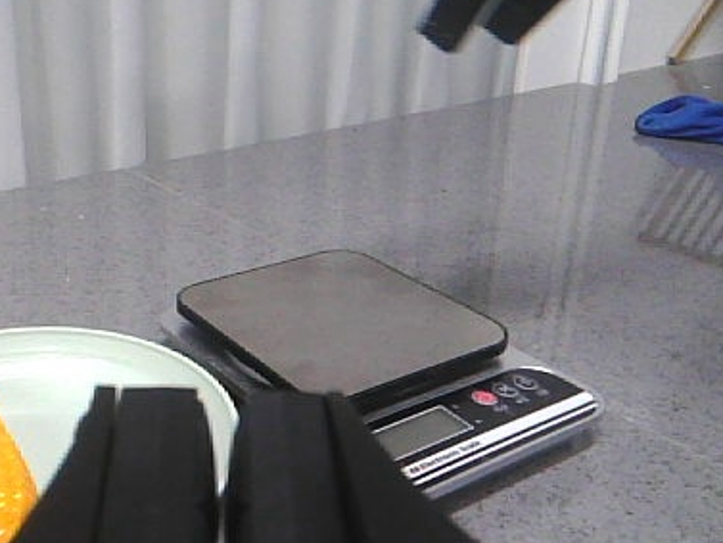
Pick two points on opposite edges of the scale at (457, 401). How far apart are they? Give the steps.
Real size: about 20.3 cm
Opposite edges: (209, 280), (548, 450)
Apparent size = sqrt((548 - 209)^2 + (450 - 280)^2) = 379 px
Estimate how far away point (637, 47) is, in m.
1.268
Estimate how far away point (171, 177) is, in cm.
85.1
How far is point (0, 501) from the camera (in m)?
0.360
